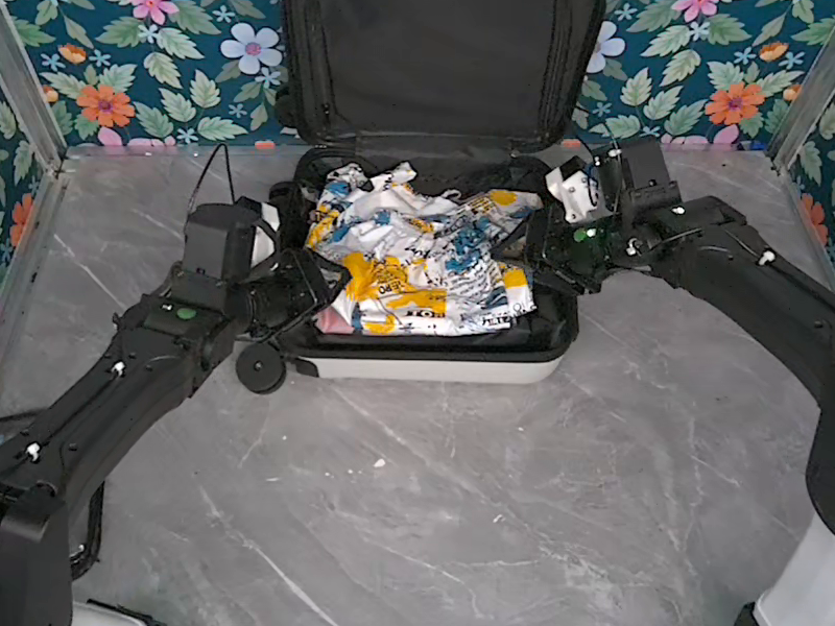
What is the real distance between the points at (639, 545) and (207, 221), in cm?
59.5
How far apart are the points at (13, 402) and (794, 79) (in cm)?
119.3
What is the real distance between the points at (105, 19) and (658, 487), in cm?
93.9
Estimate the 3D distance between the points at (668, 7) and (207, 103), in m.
0.69
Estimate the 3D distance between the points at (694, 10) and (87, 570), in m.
1.04
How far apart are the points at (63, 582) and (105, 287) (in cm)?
64.9
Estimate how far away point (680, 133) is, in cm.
124.0
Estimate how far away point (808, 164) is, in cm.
120.4
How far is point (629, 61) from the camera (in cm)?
113.1
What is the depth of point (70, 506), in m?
0.47
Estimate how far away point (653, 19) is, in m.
1.08
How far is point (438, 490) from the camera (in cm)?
88.4
